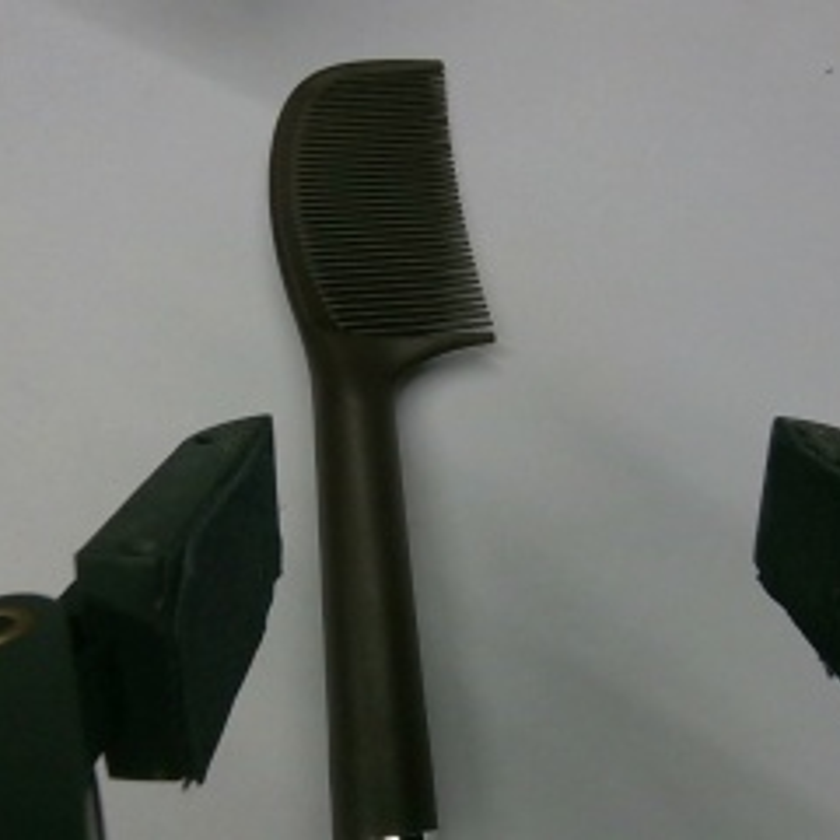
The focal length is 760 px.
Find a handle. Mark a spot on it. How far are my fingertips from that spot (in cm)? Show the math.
Where the fingertips would meet: pixel (513, 477), depth ≈ 11.2 cm
Handle: pixel (376, 687), depth ≈ 15.0 cm
Forward = object depth - fingertip depth = 15.0 - 11.2 = 3.8 cm
Right of the fingertips ≈ -2.4 cm
Down from the fingertips ≈ 4.4 cm
Total distance = √(forward² + right² + down²) = √(3.8² + (-2.4)² + 4.4²) = 6.3 cm
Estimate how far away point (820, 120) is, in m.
0.226
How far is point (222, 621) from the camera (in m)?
0.080
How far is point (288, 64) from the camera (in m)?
0.237
